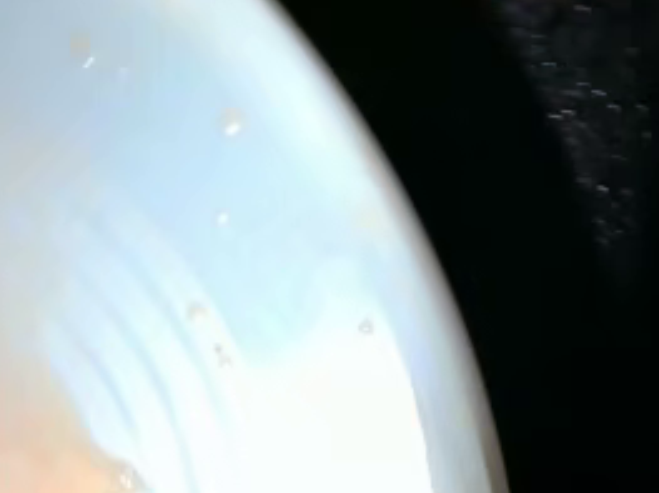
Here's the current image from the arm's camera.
Q1. Is the spot at <151, 133> at less than 20cm from the camera?
A1. yes

Q2. the plate seen at <191, 243> further than 5.8cm from cam
A2. yes

Q3. Find the distance between the spot at <409, 66> and the camera. Measure in centimeters.
A3. about 9.1cm

Q4. 6cm — is the spot at <23, 111> closer than that to the camera?
A4. no

